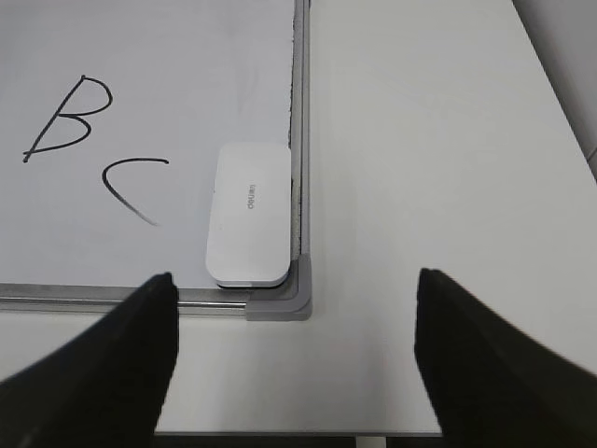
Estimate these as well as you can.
Operator: Determine if the eraser seen at (250, 213) is positioned left of the end effector. Return a boolean.
Robot: True
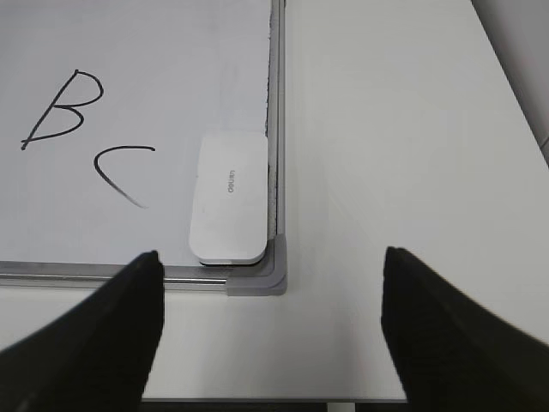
Operator: Determine if the eraser seen at (230, 197) is positioned left of the end effector. Return a boolean.
Robot: True
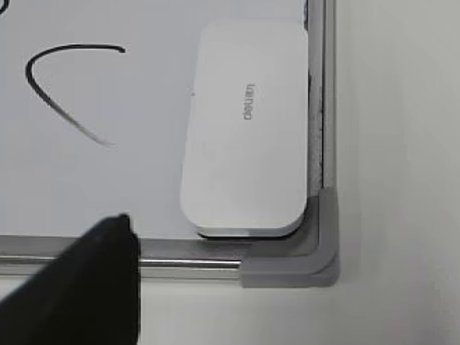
Operator: Determine if the eraser seen at (244, 128) is positioned left of the end effector. Return a boolean.
Robot: True
